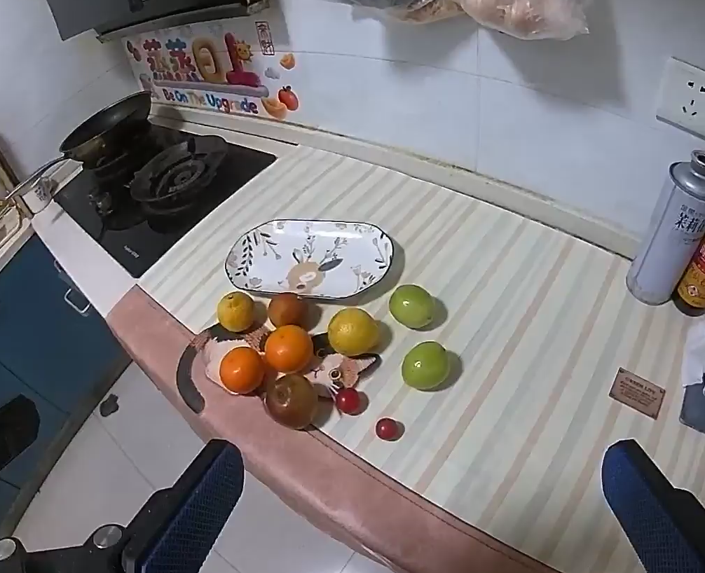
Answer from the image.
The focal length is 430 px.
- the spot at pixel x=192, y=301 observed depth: 27.6 inches
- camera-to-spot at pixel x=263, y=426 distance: 21.0 inches
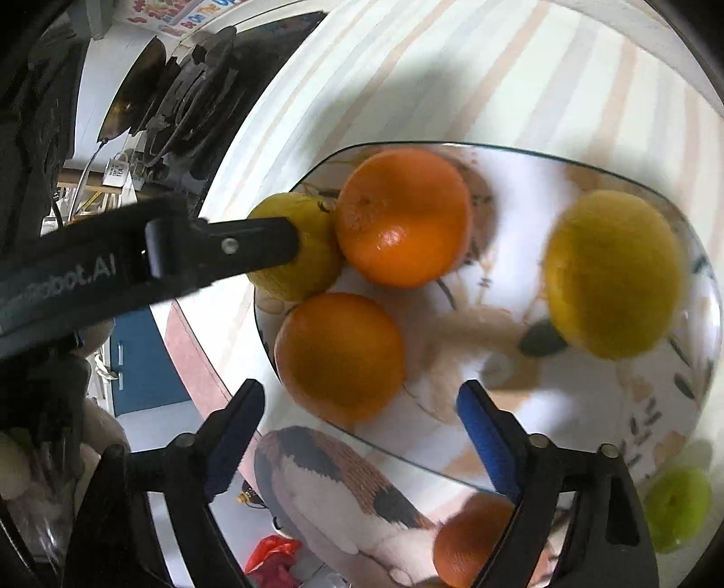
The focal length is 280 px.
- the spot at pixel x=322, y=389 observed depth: 4.5 inches
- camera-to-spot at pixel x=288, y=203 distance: 4.7 inches
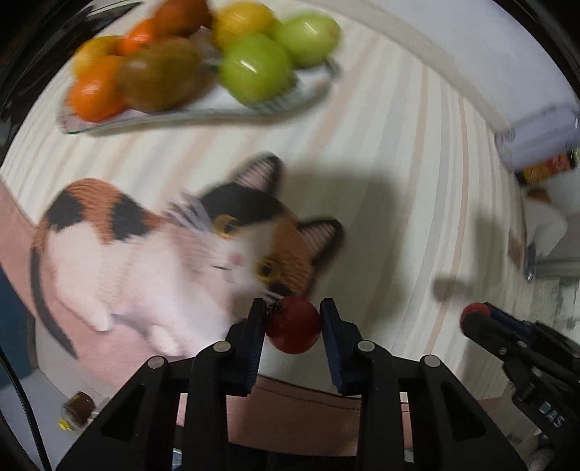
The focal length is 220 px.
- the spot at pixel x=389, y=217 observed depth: 6.8 inches
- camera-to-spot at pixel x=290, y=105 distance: 5.3 inches
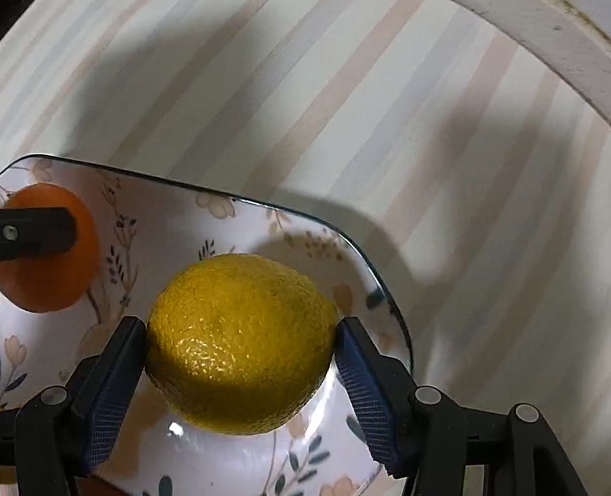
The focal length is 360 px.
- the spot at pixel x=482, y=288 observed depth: 6.5 inches
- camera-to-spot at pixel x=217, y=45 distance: 7.4 inches
